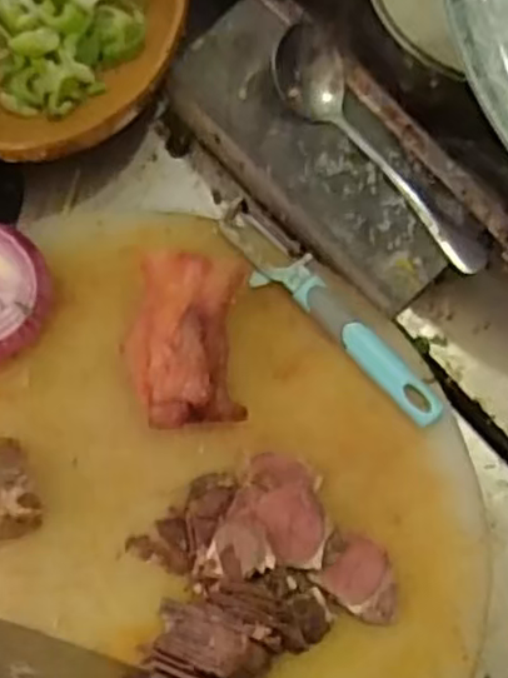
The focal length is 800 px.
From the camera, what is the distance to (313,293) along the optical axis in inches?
19.43

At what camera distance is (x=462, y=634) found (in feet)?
1.533

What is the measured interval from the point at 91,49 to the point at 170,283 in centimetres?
17.2

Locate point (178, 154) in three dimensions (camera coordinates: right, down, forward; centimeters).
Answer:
(-5.1, -11.6, 54.3)

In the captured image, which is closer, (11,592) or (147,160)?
(11,592)

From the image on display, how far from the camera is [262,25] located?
0.512 m

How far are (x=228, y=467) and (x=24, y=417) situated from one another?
129 mm

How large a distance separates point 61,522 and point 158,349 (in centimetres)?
12.3

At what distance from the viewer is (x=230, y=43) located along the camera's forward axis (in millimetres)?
511

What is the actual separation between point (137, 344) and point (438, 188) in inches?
7.88

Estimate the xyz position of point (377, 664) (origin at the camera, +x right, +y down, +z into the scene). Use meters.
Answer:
(0.074, 0.195, 0.461)

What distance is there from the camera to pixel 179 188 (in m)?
0.539

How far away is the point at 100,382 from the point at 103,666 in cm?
17.3

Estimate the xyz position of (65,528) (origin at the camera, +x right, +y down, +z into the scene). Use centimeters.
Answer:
(-11.5, 11.6, 47.1)

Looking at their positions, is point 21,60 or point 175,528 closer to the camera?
point 175,528

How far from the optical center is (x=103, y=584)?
465 mm

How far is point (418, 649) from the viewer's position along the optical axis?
1.518 feet

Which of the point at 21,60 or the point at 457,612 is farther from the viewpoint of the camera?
the point at 21,60

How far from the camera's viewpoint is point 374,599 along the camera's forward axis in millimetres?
466

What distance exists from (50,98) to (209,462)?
24.8cm

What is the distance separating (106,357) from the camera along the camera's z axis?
491mm
